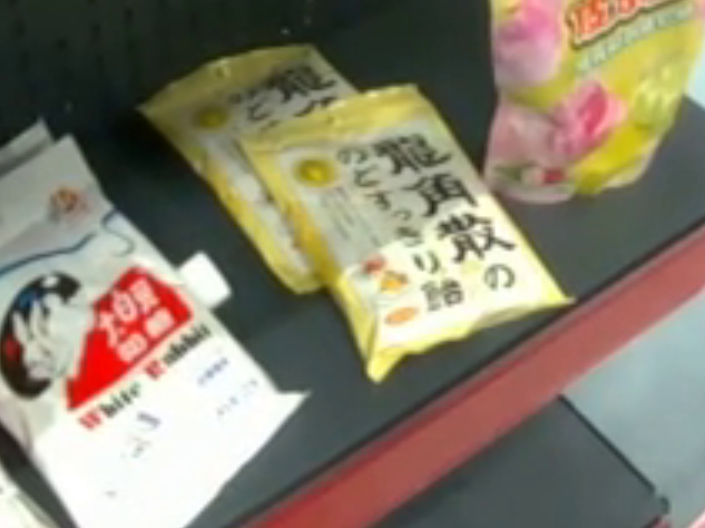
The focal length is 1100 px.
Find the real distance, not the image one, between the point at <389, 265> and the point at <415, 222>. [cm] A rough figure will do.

That's roughly 4 cm.

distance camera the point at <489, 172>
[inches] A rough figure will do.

I'd say 28 in.

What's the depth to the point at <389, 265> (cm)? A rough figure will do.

I'd estimate 63 cm.

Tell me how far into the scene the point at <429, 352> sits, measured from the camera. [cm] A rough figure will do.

It's about 63 cm away.

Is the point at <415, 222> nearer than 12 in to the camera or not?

no

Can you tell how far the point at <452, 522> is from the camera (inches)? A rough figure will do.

I'd say 38 in.

